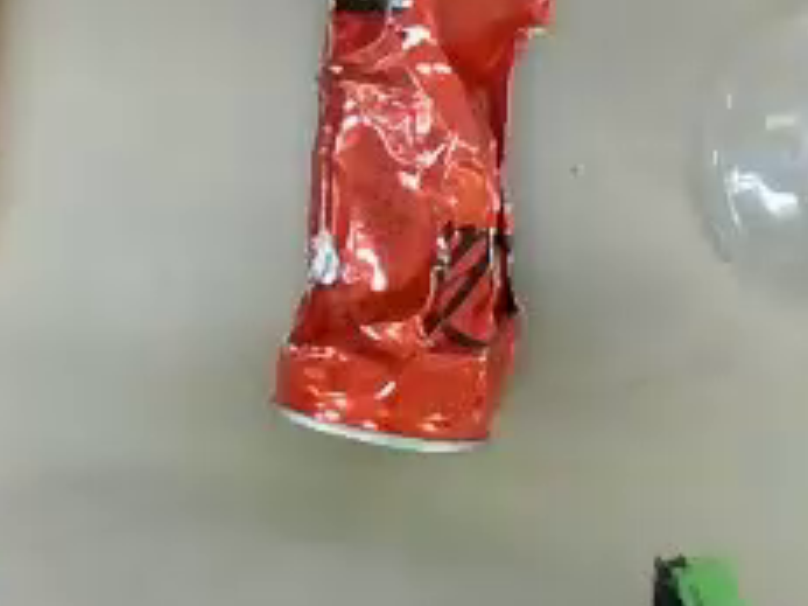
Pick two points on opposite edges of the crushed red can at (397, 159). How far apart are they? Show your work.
Physical span ≈ 4.2 cm
Opposite edges: (316, 150), (503, 172)
Span in the image = √((503 - 316)² + (172 - 150)²) = 188 px
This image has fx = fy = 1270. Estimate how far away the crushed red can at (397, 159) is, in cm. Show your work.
Depth = focal length × physical span / span in the image = 1270 × 4.2 / 188 = 28.4 cm
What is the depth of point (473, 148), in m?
0.278
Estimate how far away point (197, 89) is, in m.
0.314
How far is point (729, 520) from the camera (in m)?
0.319
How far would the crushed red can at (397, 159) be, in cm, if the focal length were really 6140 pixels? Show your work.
Depth = focal length × physical span / span in the image = 6140 × 4.2 / 188 = 137.2 cm
